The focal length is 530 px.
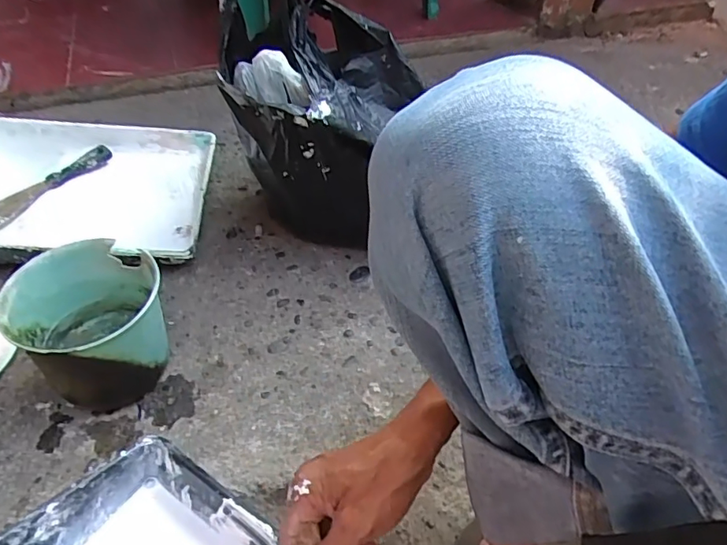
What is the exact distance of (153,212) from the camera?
2.435ft

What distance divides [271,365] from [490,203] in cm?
45.6

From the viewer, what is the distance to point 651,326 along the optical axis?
181 mm

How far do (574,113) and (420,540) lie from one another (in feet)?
1.32

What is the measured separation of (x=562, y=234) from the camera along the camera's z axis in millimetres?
175

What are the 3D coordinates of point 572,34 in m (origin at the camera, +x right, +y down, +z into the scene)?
(0.501, -0.574, 1.295)

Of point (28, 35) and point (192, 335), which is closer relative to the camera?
point (192, 335)

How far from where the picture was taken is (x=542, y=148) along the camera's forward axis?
173 mm

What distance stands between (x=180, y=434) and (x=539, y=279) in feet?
1.47

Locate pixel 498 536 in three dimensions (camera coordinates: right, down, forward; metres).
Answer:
(0.089, 0.174, 0.357)

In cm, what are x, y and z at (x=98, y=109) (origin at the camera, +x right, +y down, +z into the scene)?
(-51.7, -31.8, 101.7)

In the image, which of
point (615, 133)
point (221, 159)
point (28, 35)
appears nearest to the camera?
point (615, 133)

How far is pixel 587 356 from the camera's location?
0.19 meters

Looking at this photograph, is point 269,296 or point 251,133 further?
point 269,296

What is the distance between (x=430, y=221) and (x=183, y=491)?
1.192 ft

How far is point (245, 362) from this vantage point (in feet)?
1.94

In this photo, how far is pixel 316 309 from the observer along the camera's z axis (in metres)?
0.65

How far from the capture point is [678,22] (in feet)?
4.50

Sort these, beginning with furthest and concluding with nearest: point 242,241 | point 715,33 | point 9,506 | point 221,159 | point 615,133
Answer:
point 715,33 > point 221,159 > point 242,241 > point 9,506 > point 615,133

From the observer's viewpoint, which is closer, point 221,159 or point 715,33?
point 221,159

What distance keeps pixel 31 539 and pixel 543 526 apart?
13.78 inches

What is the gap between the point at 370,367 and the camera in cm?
59.4

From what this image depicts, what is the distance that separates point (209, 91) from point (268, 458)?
0.80m
